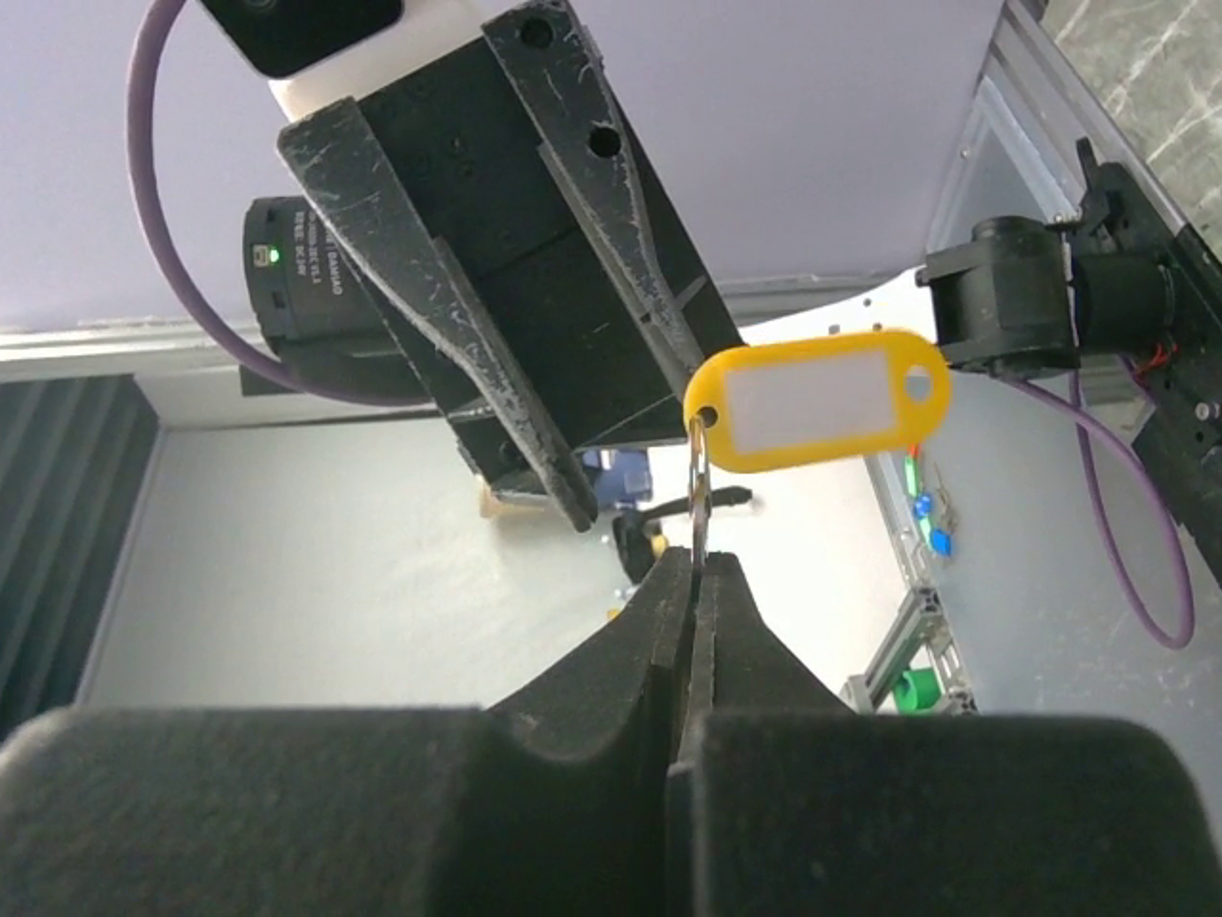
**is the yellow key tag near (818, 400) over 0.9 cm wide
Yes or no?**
Yes

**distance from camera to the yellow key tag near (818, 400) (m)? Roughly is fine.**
About 0.14 m

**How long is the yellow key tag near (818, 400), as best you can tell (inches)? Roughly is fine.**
About 2 in

